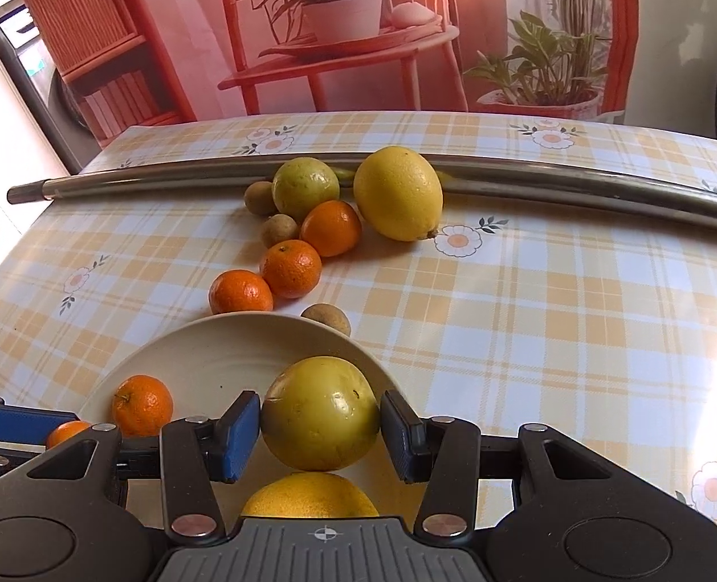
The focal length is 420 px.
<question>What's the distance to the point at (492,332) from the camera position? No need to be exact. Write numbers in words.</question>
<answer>two hundred twenty-three millimetres</answer>
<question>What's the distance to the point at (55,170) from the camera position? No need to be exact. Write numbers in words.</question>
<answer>one thousand one hundred eleven millimetres</answer>
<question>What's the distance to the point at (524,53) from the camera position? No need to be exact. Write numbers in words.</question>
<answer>seven hundred forty-seven millimetres</answer>
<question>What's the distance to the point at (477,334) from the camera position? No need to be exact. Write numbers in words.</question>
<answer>two hundred twenty-four millimetres</answer>
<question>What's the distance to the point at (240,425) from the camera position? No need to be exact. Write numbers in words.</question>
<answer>one hundred seven millimetres</answer>
